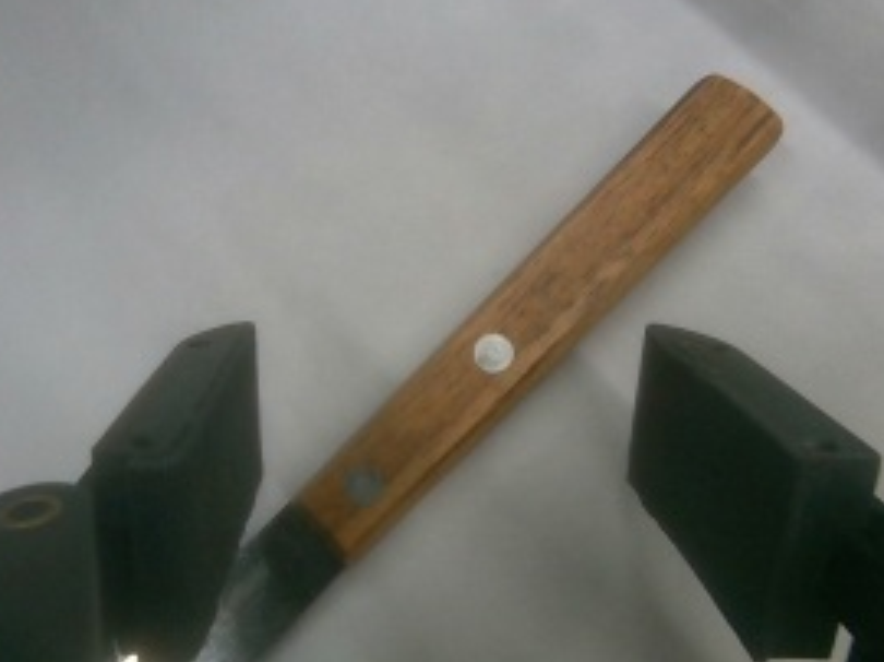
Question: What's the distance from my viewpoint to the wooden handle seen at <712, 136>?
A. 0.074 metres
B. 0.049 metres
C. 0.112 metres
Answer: C.

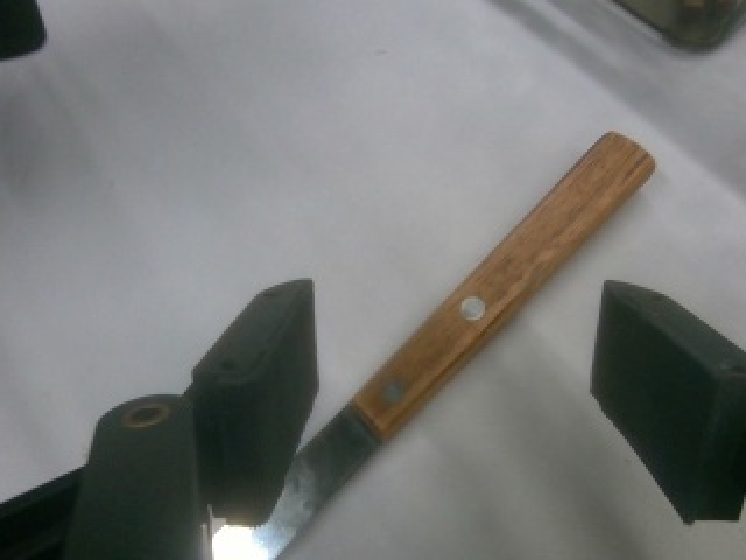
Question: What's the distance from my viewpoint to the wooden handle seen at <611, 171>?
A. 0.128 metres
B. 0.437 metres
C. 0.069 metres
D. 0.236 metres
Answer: A.

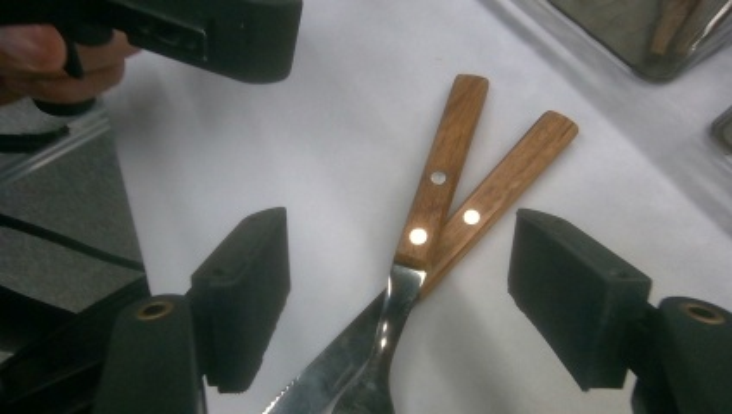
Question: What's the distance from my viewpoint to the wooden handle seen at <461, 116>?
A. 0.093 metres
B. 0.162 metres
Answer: B.

